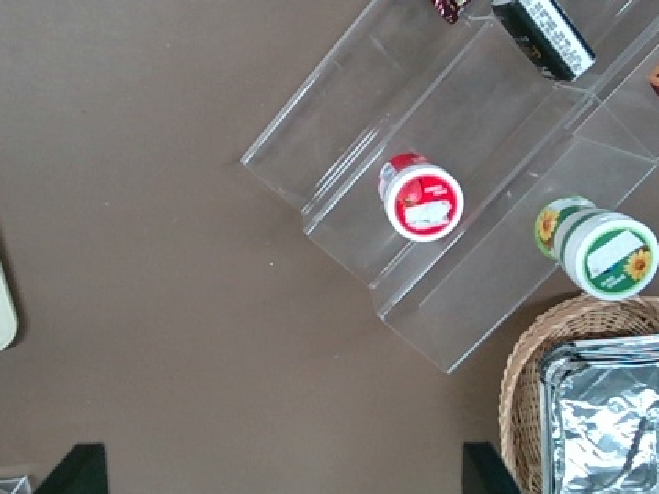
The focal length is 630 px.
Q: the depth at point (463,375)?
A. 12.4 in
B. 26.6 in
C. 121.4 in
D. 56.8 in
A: B. 26.6 in
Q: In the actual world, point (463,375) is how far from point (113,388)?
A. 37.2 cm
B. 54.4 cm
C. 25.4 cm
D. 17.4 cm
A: A. 37.2 cm
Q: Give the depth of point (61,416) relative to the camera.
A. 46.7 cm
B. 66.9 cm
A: B. 66.9 cm
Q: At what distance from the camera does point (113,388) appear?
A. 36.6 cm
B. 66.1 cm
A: B. 66.1 cm
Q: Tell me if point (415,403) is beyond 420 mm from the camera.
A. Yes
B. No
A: A. Yes
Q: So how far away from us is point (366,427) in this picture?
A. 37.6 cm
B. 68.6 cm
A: B. 68.6 cm
